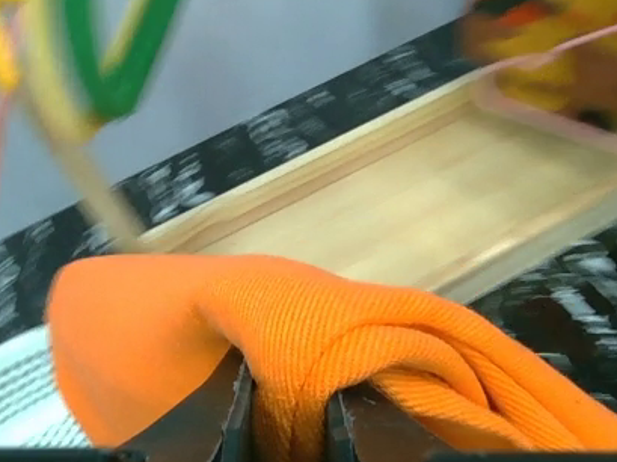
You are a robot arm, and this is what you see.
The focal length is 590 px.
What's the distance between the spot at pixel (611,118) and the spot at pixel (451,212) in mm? approx. 174 millimeters
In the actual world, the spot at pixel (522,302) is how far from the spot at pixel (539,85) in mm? approx. 225 millimeters
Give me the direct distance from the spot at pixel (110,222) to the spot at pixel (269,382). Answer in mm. approx. 371 millimeters
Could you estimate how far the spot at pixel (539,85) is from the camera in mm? approx. 606 millimeters
